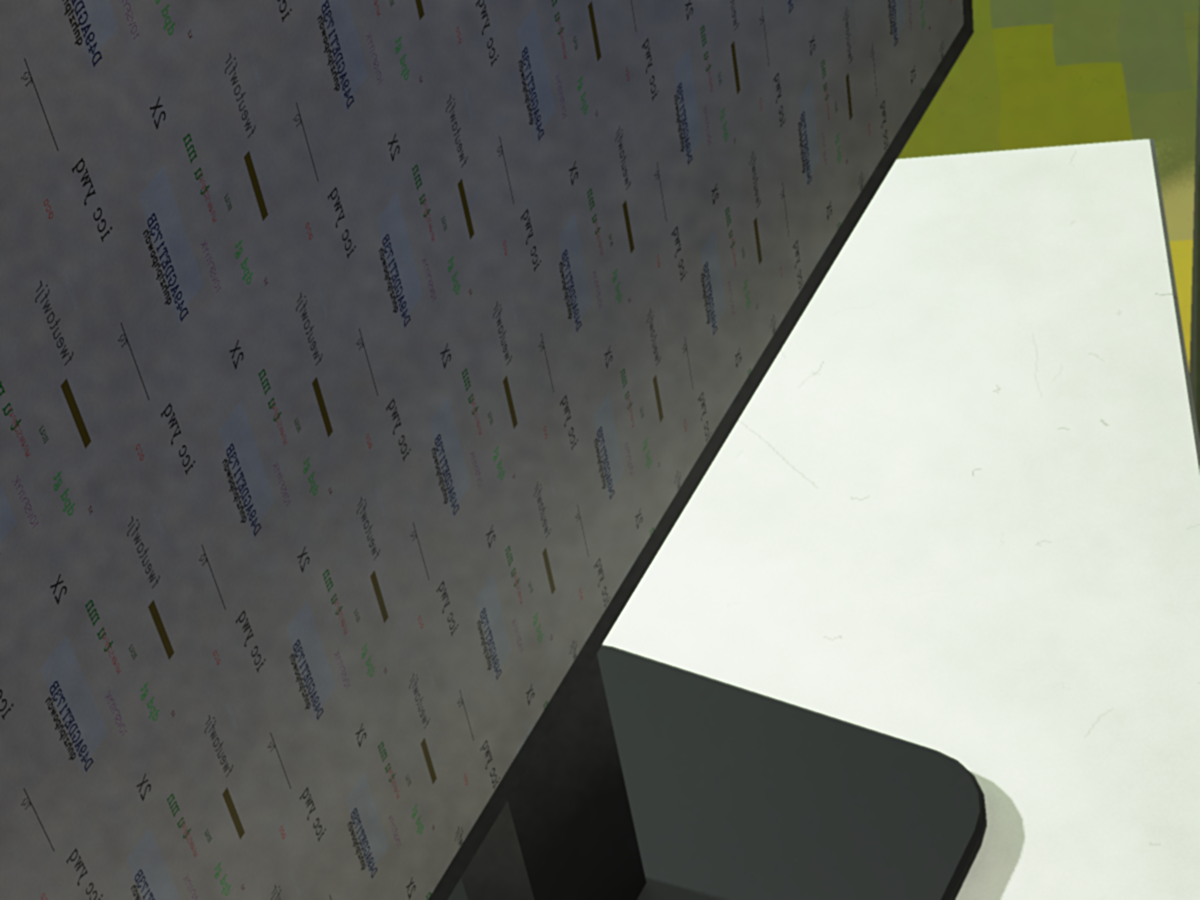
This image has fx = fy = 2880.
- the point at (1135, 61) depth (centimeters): 236.6
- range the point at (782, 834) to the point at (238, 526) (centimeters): 35.9
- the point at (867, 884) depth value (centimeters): 90.5
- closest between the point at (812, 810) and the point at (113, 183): point at (113, 183)
